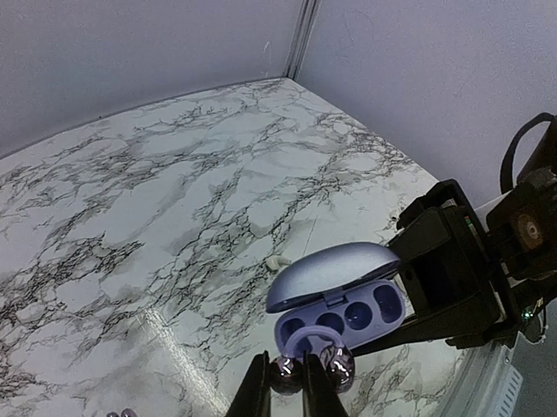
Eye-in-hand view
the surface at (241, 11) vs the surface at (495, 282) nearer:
the surface at (495, 282)
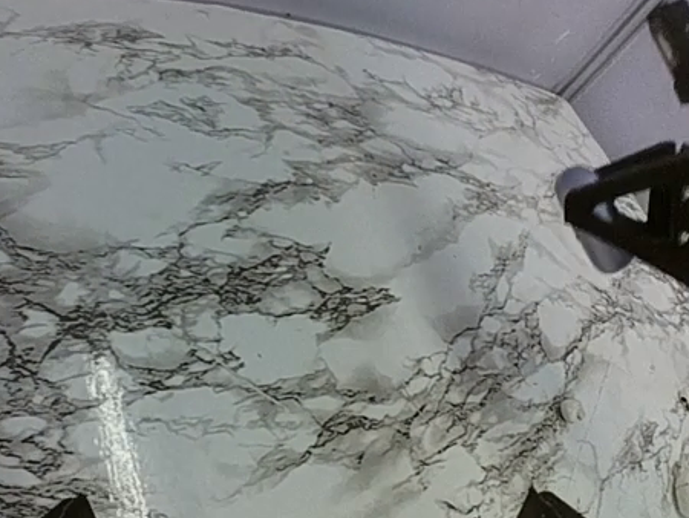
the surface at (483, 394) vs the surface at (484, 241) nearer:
the surface at (483, 394)
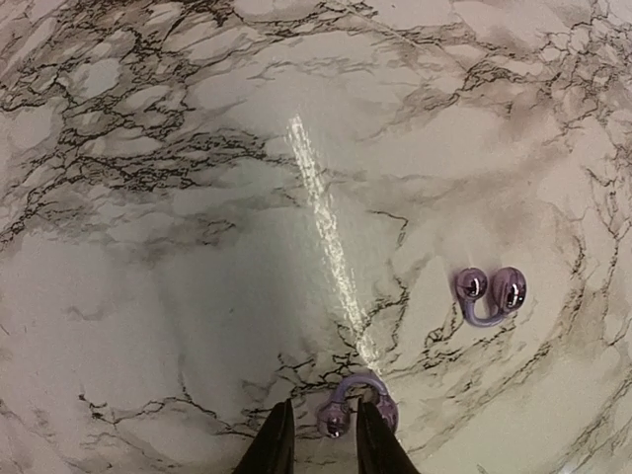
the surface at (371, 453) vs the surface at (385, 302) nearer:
the surface at (371, 453)
